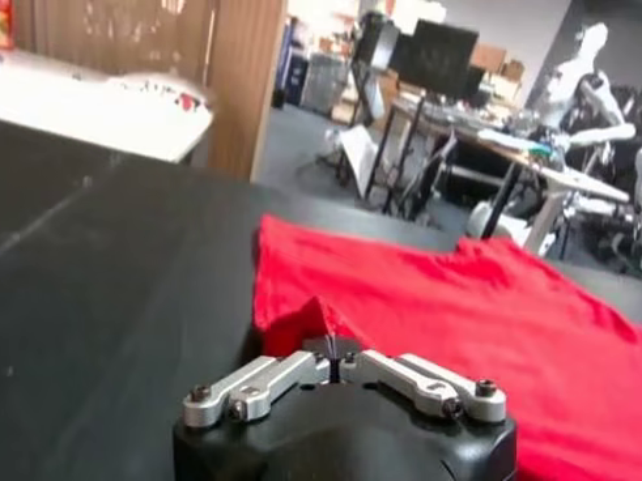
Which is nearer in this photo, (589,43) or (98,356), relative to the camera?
(98,356)

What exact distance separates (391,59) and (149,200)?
2.82m

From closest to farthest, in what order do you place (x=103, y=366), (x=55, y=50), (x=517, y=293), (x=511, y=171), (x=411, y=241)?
(x=103, y=366), (x=517, y=293), (x=411, y=241), (x=55, y=50), (x=511, y=171)

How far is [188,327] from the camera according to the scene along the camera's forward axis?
0.34m

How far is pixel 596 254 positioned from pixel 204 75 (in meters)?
3.44

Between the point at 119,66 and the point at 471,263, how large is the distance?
120.9cm

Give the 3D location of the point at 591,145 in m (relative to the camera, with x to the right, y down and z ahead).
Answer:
(1.683, -0.588, 2.684)

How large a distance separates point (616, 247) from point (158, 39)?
2.17 meters

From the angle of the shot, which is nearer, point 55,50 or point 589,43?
point 55,50

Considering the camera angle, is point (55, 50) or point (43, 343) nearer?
point (43, 343)

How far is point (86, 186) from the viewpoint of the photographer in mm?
510

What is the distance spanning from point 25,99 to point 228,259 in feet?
1.97

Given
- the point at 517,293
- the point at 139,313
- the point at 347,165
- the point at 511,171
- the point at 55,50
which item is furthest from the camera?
the point at 347,165

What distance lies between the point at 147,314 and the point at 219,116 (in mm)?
1007

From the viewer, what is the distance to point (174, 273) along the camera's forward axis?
405 mm

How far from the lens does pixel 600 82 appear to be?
7.986 feet

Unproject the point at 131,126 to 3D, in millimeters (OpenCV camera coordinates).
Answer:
(-359, -216, 804)

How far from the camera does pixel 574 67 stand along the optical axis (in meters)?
2.55

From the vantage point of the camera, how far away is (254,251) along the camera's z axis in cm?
48.7

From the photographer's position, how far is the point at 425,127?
7.895 ft

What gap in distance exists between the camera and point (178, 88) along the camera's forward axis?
41.00 inches

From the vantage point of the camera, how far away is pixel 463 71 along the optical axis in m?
2.11

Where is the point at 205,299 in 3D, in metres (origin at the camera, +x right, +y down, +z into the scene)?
(-0.103, 0.053, 0.383)
